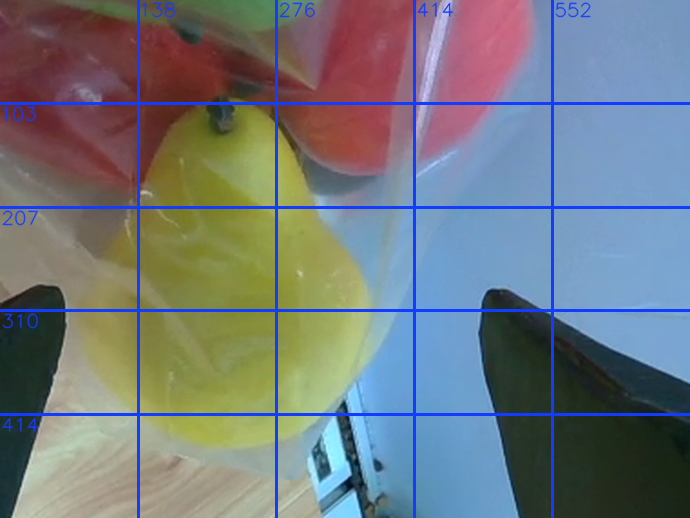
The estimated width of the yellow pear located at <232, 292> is 2.6in.
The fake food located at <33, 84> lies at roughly 6.0in from the camera.
